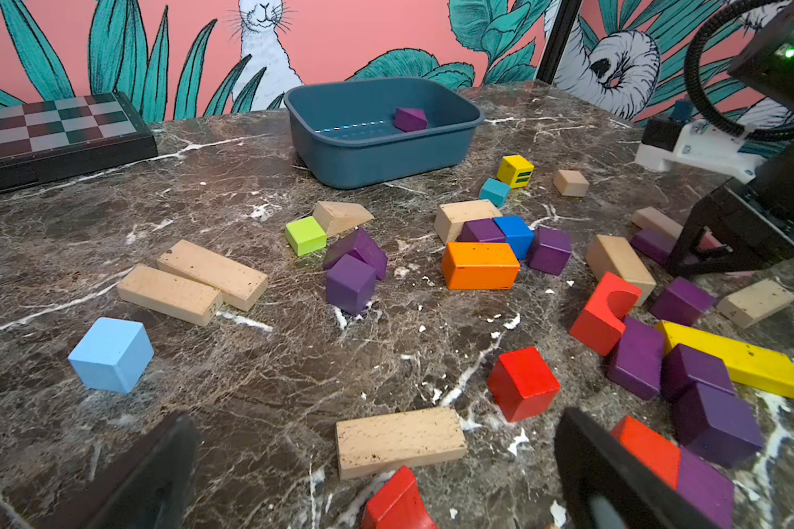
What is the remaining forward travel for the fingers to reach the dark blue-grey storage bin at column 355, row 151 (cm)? 32.5
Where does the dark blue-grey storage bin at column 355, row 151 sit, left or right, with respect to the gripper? left
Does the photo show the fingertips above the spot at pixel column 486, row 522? yes
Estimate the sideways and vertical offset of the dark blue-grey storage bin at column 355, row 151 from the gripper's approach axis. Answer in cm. 2.0 left, 3.2 down
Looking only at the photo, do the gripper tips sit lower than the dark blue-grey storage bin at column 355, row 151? yes
